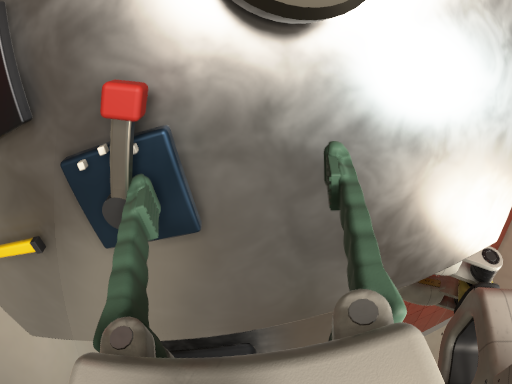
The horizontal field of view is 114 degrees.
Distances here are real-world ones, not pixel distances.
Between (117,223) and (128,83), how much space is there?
0.324 ft

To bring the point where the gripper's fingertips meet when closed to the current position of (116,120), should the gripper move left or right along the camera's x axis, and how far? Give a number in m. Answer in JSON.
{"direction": "left", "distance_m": 0.069}

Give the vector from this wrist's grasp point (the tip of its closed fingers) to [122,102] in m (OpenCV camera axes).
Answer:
(-0.061, -0.039, -0.053)

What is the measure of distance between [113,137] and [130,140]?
0.011 metres

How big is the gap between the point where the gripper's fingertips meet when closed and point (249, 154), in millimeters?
24

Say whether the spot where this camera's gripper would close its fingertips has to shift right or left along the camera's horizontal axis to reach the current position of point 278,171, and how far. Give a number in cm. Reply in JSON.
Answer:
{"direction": "right", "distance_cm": 3.0}

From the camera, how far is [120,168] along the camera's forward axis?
0.147 metres

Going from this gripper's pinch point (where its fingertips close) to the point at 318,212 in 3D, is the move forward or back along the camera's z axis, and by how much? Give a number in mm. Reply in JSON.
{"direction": "forward", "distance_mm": 51}

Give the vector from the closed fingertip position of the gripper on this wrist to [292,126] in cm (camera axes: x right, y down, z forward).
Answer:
(3.9, -3.8, 0.7)

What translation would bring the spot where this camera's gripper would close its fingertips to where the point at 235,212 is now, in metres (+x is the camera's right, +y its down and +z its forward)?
(-0.005, 0.027, 0.039)

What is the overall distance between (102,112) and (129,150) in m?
0.030

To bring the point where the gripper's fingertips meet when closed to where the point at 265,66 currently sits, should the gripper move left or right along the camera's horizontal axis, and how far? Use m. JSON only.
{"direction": "right", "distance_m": 0.019}

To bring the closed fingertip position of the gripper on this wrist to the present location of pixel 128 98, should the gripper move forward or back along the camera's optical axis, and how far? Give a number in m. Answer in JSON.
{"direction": "back", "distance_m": 0.053}

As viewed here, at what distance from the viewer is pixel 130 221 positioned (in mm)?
129

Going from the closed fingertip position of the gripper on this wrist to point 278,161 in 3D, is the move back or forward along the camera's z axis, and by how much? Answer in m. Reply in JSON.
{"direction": "forward", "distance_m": 0.020}

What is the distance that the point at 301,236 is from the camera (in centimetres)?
23.9

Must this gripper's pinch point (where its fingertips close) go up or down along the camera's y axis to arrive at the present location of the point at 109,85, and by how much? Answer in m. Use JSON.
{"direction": "up", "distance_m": 0.049}

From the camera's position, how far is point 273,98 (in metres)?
0.171

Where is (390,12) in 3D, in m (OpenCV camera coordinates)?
(0.101, -0.135, 0.142)

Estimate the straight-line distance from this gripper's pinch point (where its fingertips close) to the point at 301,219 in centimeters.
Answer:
8.2
